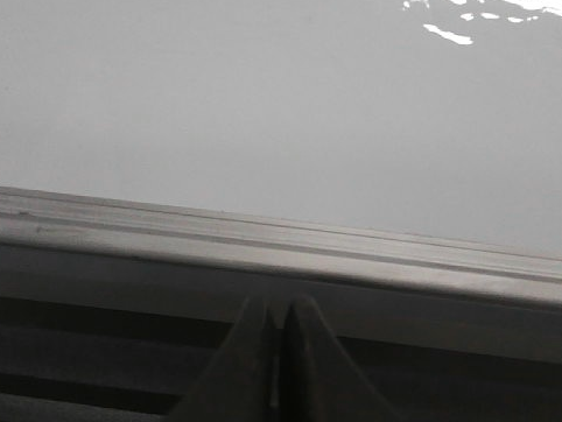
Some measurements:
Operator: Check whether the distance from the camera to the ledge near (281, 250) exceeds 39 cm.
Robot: no
